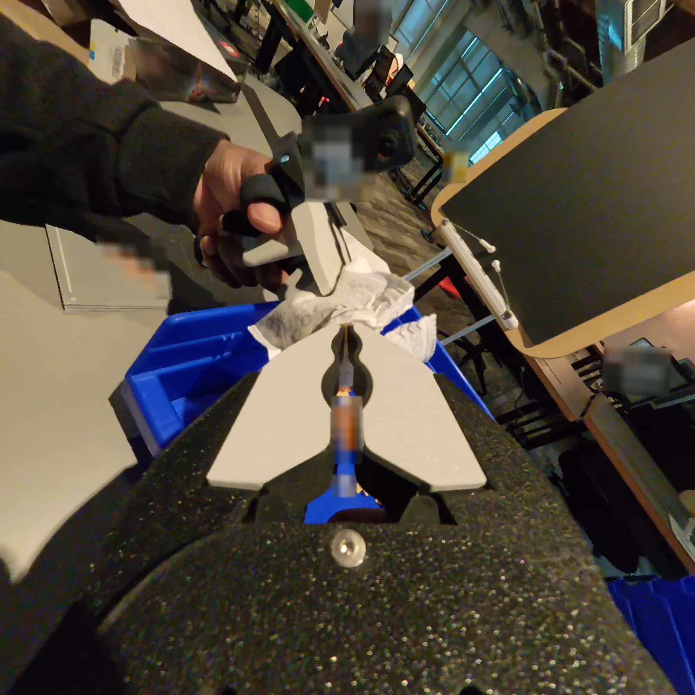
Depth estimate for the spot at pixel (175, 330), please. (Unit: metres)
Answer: 0.165 m
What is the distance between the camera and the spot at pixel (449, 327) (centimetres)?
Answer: 291.1 cm
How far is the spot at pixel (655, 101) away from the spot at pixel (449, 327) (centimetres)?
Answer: 260.8 cm
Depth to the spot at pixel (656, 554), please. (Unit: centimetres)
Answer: 119.4 cm
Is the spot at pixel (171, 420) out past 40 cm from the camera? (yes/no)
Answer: no
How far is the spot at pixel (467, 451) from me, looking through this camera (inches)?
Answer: 2.8 in
